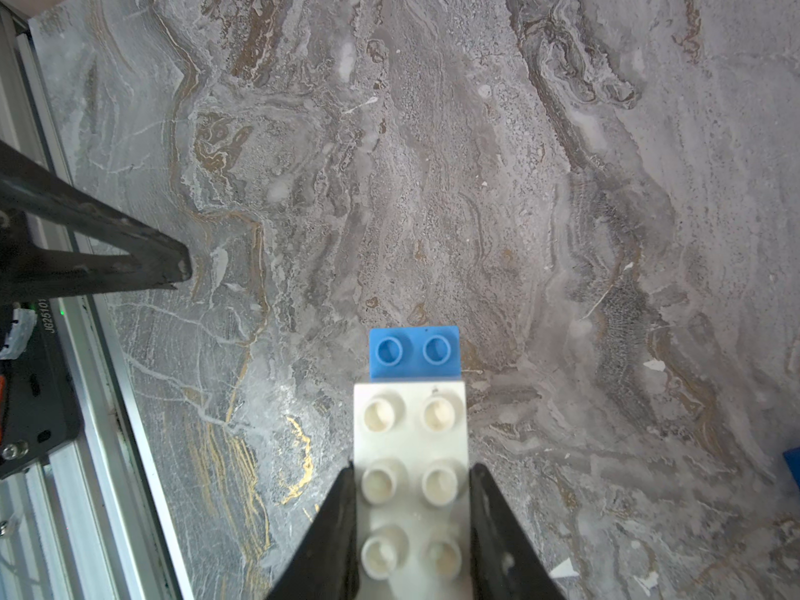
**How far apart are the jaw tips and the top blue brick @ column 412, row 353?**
36 mm

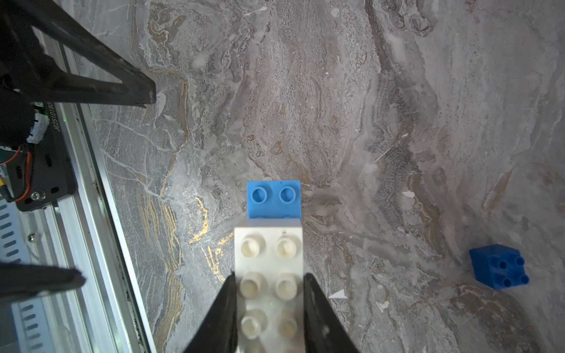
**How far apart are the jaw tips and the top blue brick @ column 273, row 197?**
40 mm

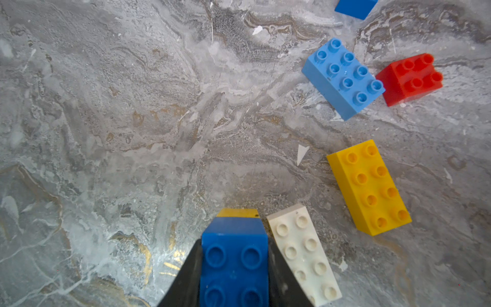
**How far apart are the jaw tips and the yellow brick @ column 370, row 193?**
112 mm

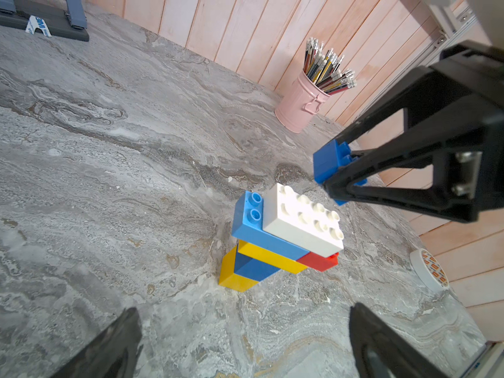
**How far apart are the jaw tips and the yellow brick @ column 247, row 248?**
70 mm

